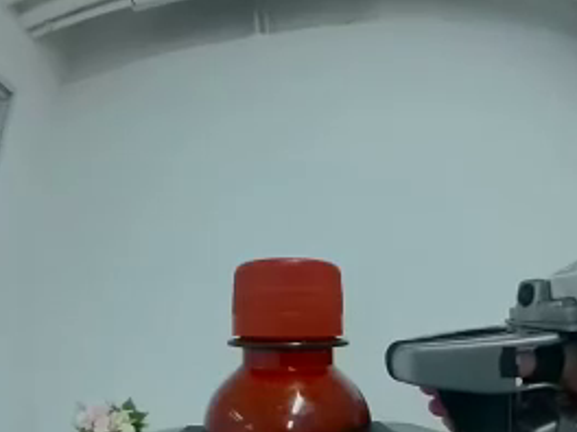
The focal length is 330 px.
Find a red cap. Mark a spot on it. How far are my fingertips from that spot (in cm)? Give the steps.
Where the fingertips would meet: pixel (312, 416), depth ≈ 11.0 cm
Red cap: pixel (289, 293), depth ≈ 8.5 cm
Ahead = object depth - fingertip depth = 8.5 - 11.0 = -2.5 cm
Right of the fingertips ≈ -0.8 cm
Down from the fingertips ≈ -4.6 cm
Total distance = √(ahead² + right² + down²) = √((-2.5)² + (-0.8)² + (-4.6)²) = 5.3 cm
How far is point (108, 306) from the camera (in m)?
1.182
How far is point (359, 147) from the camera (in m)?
1.251
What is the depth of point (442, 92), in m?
1.284
